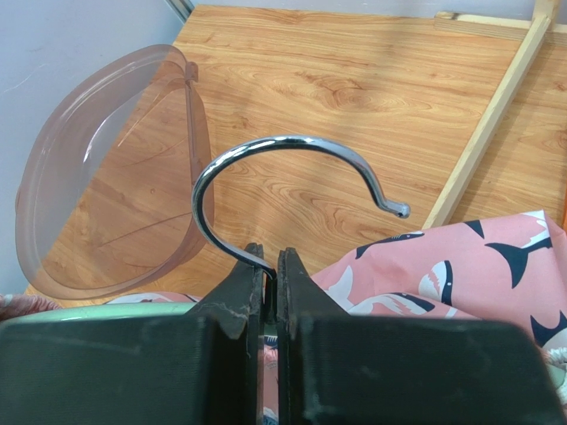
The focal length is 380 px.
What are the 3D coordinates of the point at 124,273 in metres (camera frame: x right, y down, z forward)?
(-0.267, 0.103, 0.633)

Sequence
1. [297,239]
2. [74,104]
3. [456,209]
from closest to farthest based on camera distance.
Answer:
[456,209] < [297,239] < [74,104]

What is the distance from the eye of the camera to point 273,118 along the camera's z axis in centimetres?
63.3

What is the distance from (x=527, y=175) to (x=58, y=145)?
29.76 inches

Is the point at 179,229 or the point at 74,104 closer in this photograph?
the point at 179,229

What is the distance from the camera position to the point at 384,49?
593 mm

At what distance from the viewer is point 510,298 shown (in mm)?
311

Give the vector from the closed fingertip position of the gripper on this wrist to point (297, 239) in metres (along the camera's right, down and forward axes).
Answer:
(0.023, 0.022, 0.387)

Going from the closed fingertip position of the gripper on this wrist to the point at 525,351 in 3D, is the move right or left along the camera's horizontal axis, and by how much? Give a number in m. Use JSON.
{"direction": "right", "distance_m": 0.025}

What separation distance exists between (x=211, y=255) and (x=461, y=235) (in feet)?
1.188

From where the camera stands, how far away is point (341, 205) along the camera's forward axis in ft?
1.734

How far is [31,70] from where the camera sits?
661mm

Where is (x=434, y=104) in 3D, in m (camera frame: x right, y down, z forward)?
(0.208, -0.149, 0.527)

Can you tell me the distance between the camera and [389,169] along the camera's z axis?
0.519 m

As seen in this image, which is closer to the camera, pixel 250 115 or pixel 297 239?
pixel 297 239

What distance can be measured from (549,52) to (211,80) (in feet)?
1.769

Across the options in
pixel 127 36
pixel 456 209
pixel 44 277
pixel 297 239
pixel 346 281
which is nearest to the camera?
pixel 346 281

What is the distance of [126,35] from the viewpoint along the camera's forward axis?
777mm

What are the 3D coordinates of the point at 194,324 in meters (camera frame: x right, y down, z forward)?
(-0.008, 0.010, 0.035)

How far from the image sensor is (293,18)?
2.291ft

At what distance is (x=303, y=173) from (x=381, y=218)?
5.45 inches

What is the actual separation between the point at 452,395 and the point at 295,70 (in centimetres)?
67.2

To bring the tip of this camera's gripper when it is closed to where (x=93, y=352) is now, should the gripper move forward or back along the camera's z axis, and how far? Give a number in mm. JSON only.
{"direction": "back", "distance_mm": 117}

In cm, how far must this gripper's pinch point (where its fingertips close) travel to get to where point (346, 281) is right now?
27.1

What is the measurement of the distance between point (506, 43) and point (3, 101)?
79.7cm

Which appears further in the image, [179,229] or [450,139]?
[179,229]

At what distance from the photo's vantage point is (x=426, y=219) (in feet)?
1.563
